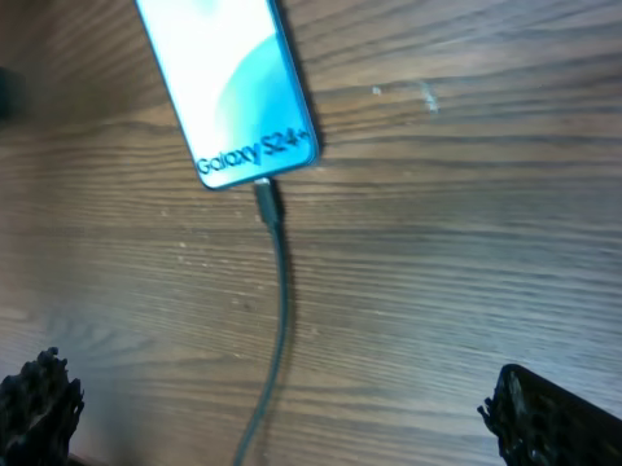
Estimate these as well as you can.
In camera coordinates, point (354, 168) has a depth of 0.191 metres.
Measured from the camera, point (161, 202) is 0.258 metres away.
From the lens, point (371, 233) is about 0.199 metres away.
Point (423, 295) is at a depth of 0.197 metres.
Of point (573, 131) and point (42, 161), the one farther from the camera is point (42, 161).
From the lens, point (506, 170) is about 0.163 metres away.
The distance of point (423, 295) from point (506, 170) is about 0.067 metres.
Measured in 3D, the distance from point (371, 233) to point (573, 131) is 0.088 metres.
